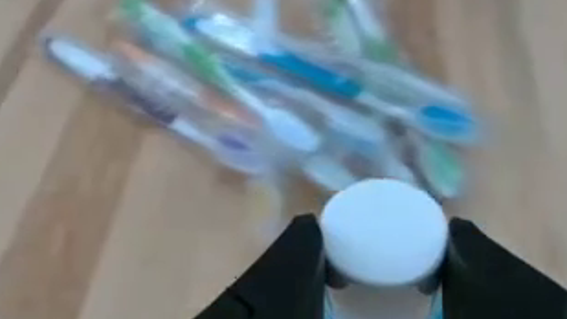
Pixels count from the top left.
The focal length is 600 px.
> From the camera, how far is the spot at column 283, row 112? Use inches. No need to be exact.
Approximately 12 in.
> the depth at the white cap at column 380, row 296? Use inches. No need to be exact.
Approximately 4 in.
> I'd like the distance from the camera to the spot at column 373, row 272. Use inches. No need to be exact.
Approximately 4 in.
